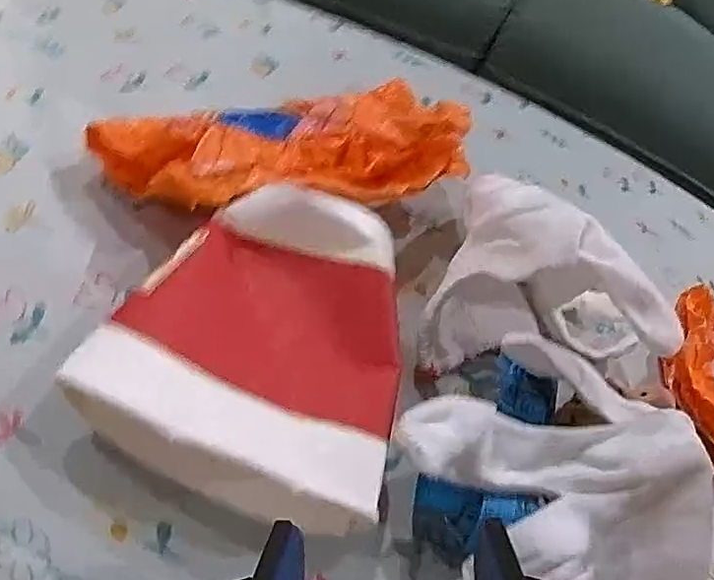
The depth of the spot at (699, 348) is 24.4 centimetres.
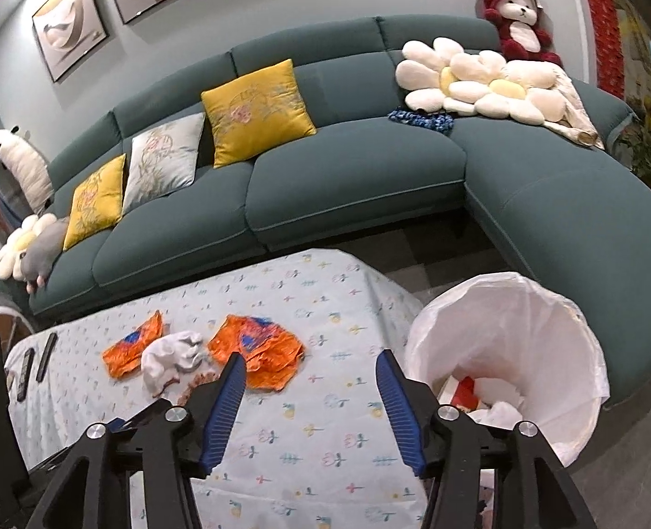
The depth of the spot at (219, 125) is 103.5 centimetres.
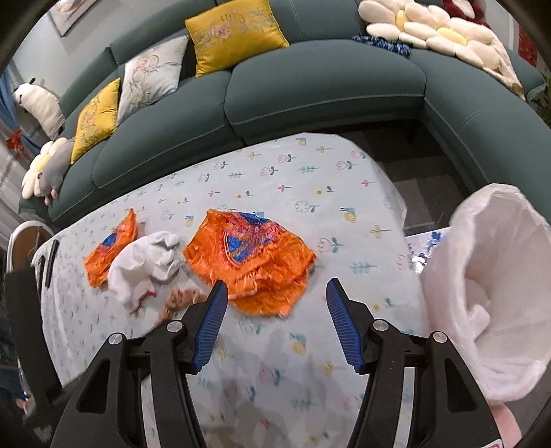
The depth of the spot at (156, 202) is 30.2 centimetres.
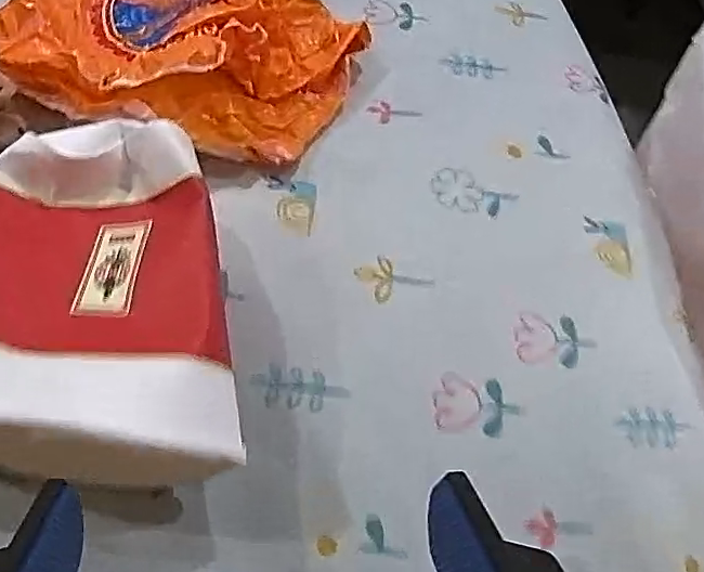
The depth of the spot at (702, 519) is 15.8 centimetres.
